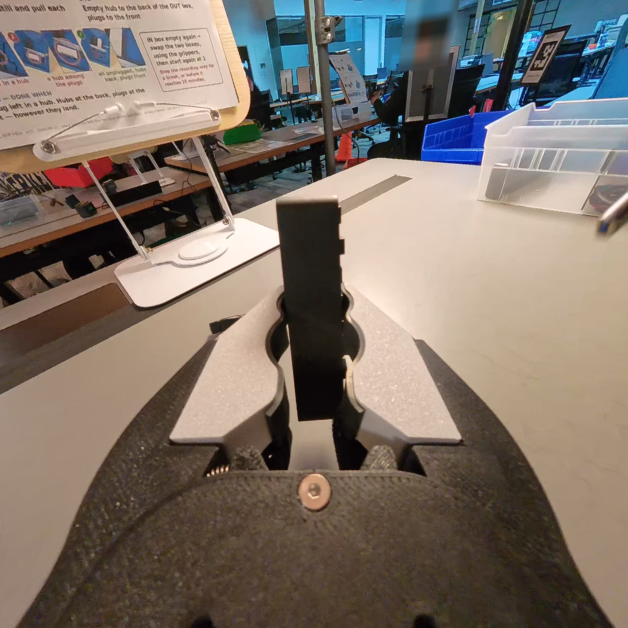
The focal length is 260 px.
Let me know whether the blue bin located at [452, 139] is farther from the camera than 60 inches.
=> nope
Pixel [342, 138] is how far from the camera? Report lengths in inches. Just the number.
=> 157.7
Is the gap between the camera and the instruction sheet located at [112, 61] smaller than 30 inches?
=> yep
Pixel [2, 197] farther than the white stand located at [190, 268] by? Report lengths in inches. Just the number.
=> 39.0
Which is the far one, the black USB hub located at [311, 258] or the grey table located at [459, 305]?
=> grey table
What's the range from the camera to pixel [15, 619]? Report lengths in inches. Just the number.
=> 5.1
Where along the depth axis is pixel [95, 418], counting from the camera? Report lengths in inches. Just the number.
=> 8.3
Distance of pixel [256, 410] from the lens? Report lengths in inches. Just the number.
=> 2.7
